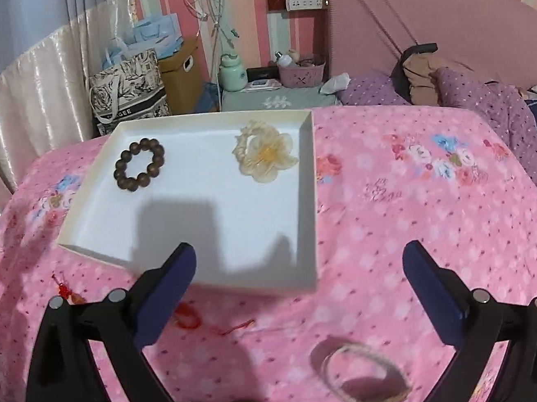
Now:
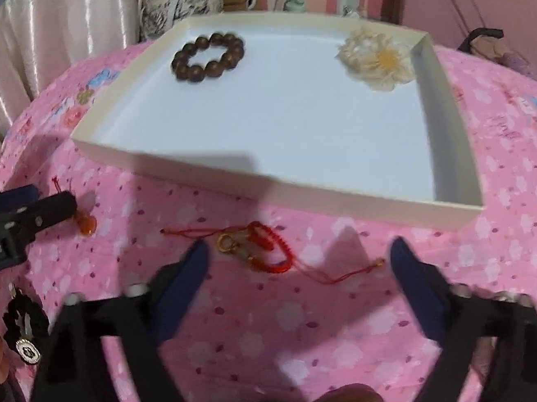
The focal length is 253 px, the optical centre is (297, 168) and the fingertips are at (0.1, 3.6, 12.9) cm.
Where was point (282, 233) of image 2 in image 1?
[193, 305]
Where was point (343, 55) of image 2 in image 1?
[237, 151]
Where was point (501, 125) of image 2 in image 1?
[379, 188]
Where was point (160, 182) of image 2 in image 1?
[122, 274]
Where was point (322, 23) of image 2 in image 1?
[221, 119]
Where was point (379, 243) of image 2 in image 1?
[252, 309]
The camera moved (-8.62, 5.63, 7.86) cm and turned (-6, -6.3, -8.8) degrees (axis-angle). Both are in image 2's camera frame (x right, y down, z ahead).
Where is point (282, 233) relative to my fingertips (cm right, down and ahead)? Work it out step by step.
Match in image 1: (193, 305)
Lens distortion: too large to triangulate
Depth by eye ~ 15.0 cm
Right of the camera = (x - centre x) * depth / focal length = (282 - 297) * 15.0 / 253 = -0.9 cm
Down from the camera = (y - centre y) * depth / focal length = (233 - 168) * 15.0 / 253 = 3.9 cm
From the fingertips = (right, down, depth) - fingertips = (-0.9, 3.9, 15.0) - (0.1, 3.6, 12.9) = (-1.0, 0.3, 2.1) cm
If I closed now, would that point be between the fingertips? no
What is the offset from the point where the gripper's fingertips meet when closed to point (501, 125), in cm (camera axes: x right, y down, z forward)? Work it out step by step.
Match in image 1: (379, 188)
Lens distortion: too large to triangulate
Depth by eye ~ 19.6 cm
Right of the camera ~ 21.1 cm
Down from the camera ~ -4.5 cm
From the fingertips = (right, down, depth) - fingertips = (21.1, -4.5, 19.6) - (0.1, 3.6, 12.9) = (21.0, -8.1, 6.7) cm
If I closed now, would that point be between the fingertips? no
